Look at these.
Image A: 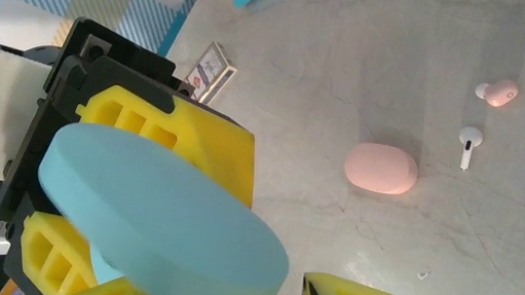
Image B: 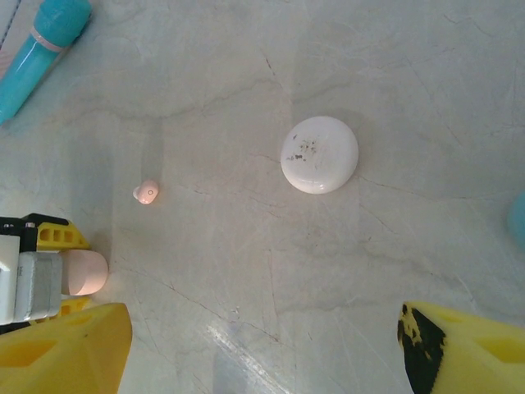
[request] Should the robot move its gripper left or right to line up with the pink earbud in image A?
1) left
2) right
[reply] 2
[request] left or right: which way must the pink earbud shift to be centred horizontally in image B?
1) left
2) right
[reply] 2
